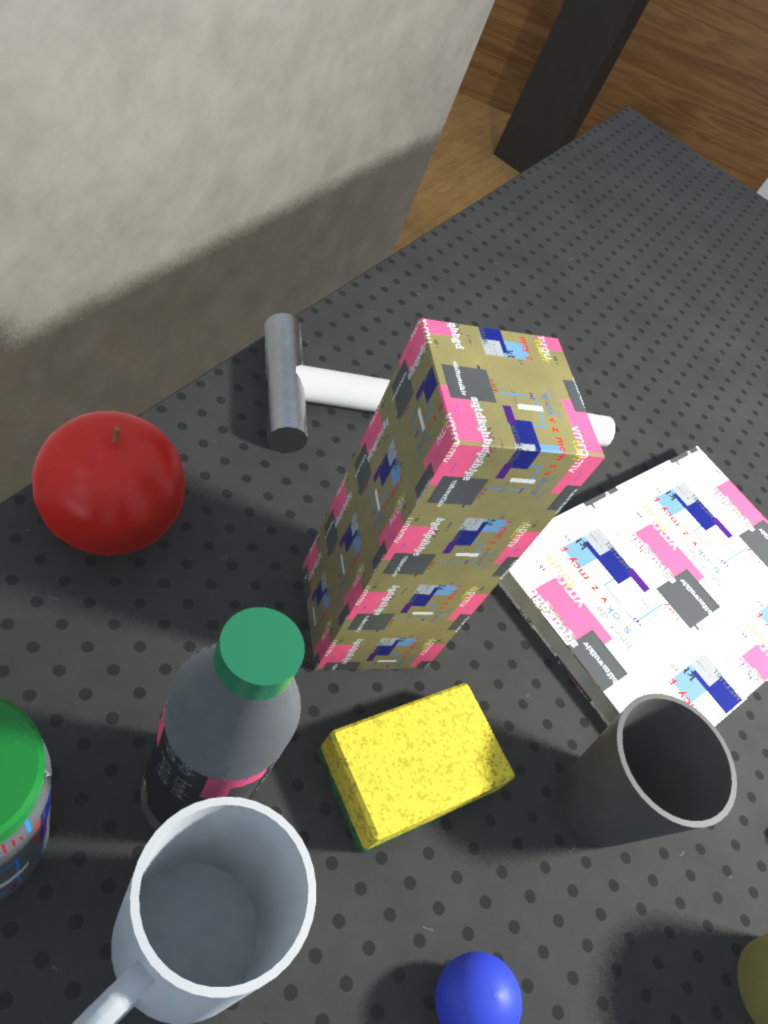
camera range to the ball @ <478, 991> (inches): 14.3
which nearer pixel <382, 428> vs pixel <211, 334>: pixel <382, 428>
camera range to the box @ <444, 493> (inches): 13.4
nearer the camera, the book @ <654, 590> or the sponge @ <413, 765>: sponge
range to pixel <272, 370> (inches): 22.3
